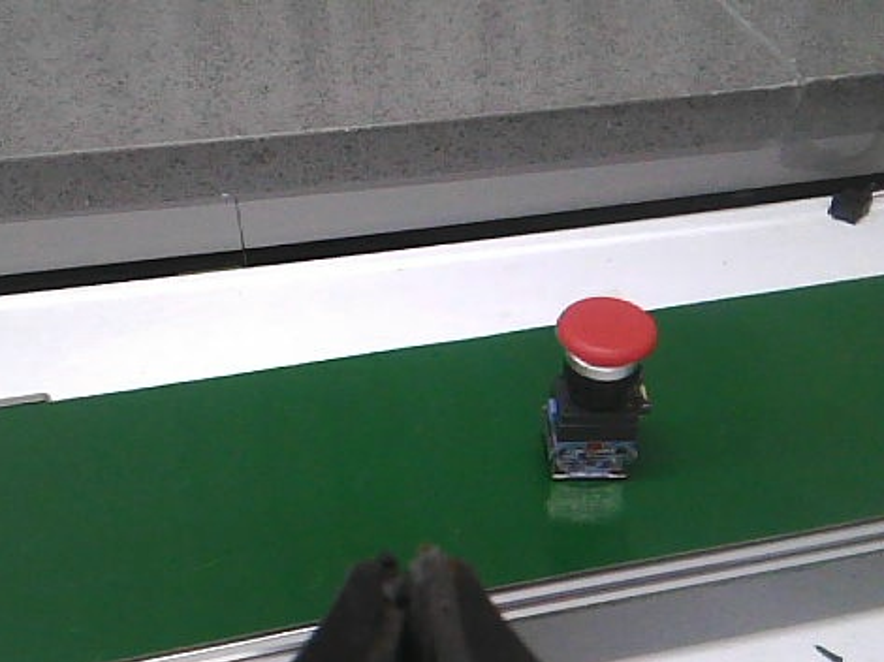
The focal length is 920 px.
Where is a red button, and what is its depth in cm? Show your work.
Location: (602, 330)
Edges: (557, 331), (655, 331)
Span in the image = 655 − 557 = 98 px
Real span ≈ 3.6 cm
Distance from the camera = focal length × real span ÷ span in the image = 920 × 3.6 ÷ 98 = 33.8 cm
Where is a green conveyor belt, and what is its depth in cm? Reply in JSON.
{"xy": [38, 540], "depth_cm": 37.4}
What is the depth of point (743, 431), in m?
0.410
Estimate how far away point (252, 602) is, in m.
0.351
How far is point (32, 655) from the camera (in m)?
0.336
